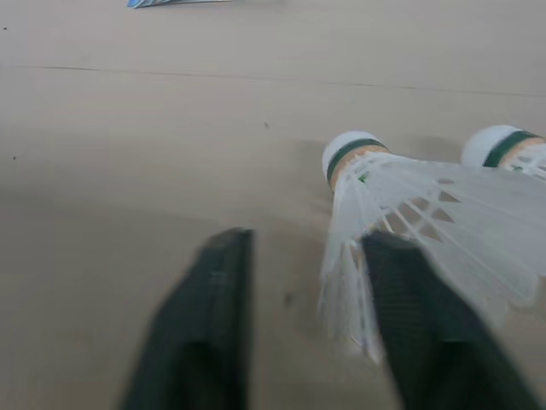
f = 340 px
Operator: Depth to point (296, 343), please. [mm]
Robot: About 88 mm
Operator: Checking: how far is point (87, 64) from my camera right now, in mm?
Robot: About 203 mm
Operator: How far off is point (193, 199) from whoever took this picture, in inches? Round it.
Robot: About 5 in
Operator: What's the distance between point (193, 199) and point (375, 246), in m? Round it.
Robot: About 0.07 m
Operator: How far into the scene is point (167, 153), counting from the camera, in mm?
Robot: About 149 mm
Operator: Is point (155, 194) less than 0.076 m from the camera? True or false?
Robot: False
